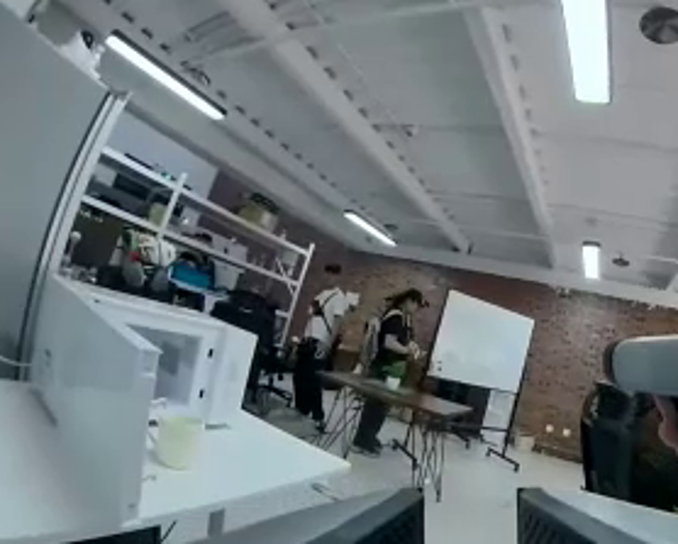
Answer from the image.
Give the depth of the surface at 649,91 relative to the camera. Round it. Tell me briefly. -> About 1.6m.
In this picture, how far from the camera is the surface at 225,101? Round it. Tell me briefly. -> Roughly 4.2m from the viewpoint.
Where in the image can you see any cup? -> 174,437
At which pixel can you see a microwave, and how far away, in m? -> 174,354, 1.0m
